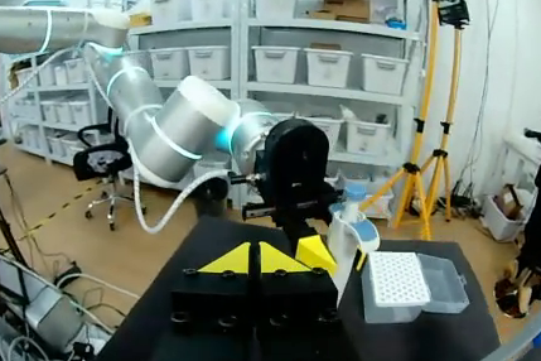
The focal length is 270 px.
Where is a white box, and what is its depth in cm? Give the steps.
Location: (274, 61)
Edges: (256, 63), (295, 65)
Apparent size = √((295 - 256)² + (65 - 63)²) = 39 px
Actual size ≈ 24.3 cm
Depth = focal length × actual size / apparent size = 270 × 24.3 / 39 = 168.2 cm
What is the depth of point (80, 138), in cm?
178.2
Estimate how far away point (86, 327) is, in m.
0.805
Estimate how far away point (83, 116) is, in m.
2.148
